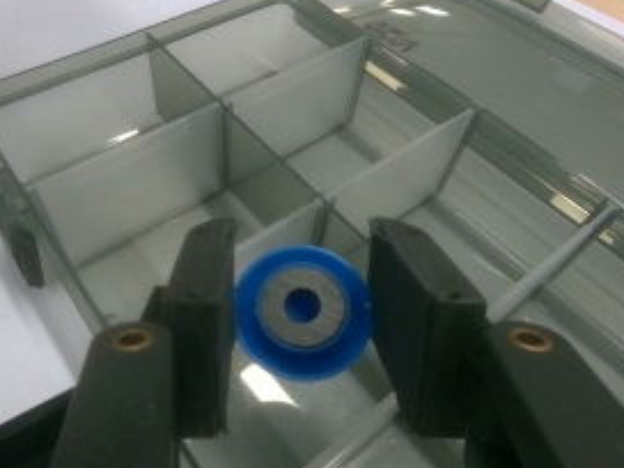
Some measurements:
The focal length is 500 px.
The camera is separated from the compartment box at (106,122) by 18.1 cm.
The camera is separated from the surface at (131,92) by 18.1 cm.
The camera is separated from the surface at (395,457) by 13.8 cm.
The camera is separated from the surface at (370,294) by 9.2 cm.
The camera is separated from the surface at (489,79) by 24.2 cm.
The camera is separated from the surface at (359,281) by 9.1 cm.
